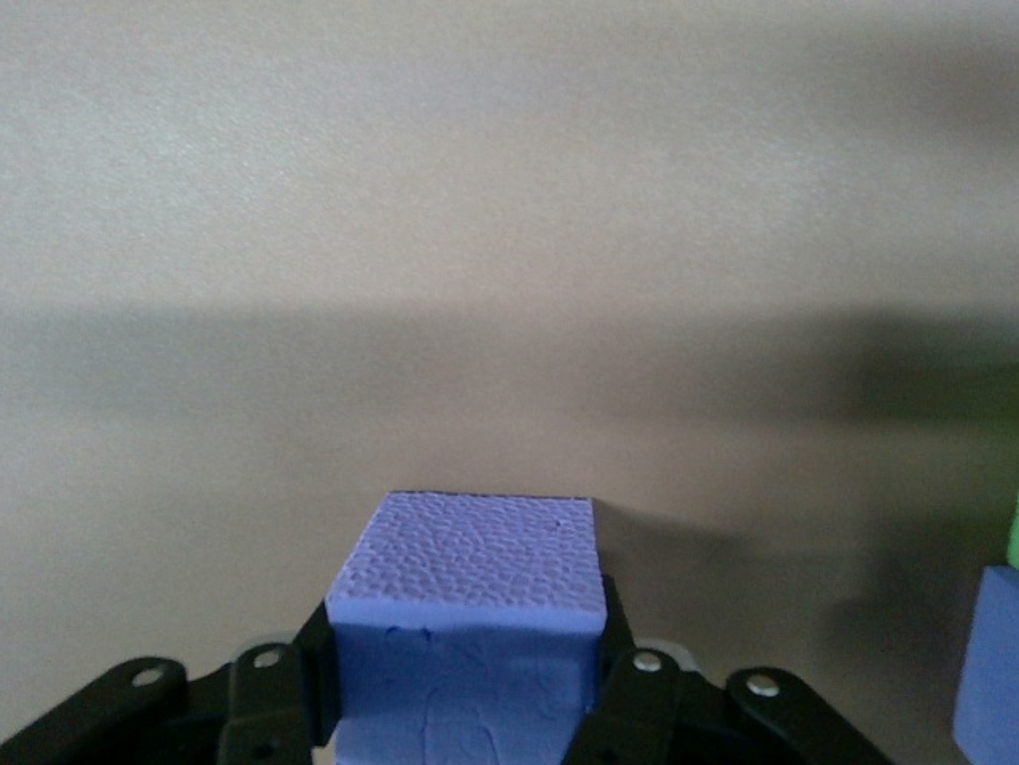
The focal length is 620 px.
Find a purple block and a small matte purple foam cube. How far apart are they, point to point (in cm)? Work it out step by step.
Purple block: at (989, 689), depth ~ 16.9 cm
Small matte purple foam cube: at (465, 604), depth ~ 12.2 cm
Offset across the image ~ 14.6 cm
Depth offset = 16.9 - 12.2 = 4.7 cm
Straight-line distance = sqrt(offset across the image**2 + depth offset**2) = sqrt(14.6**2 + 4.7**2) = 15.3 cm
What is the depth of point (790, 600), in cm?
18.2
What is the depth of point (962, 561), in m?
0.177
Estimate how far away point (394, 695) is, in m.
0.126
